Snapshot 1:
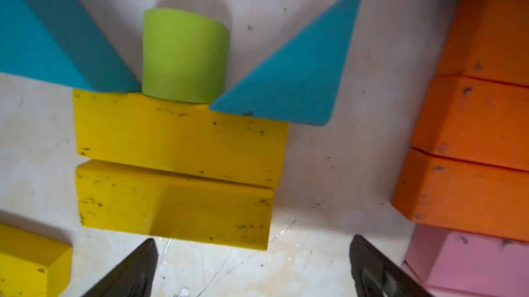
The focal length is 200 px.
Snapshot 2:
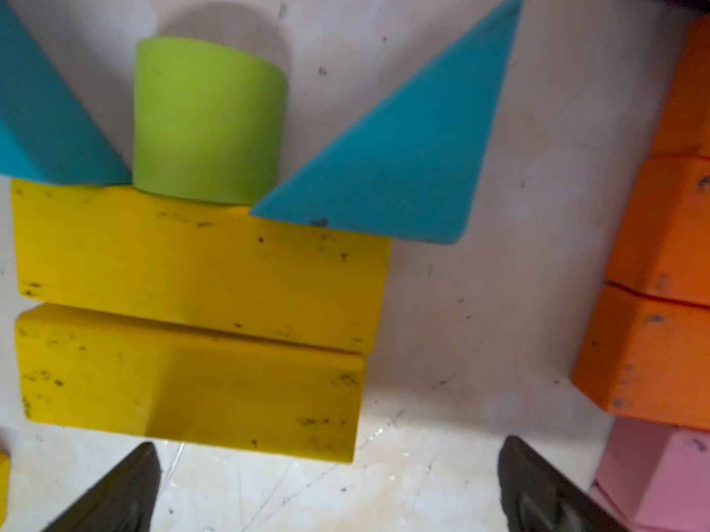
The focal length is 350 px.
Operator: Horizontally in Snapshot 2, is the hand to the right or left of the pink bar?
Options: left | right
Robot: left
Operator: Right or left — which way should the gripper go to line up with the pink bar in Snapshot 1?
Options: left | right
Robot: right
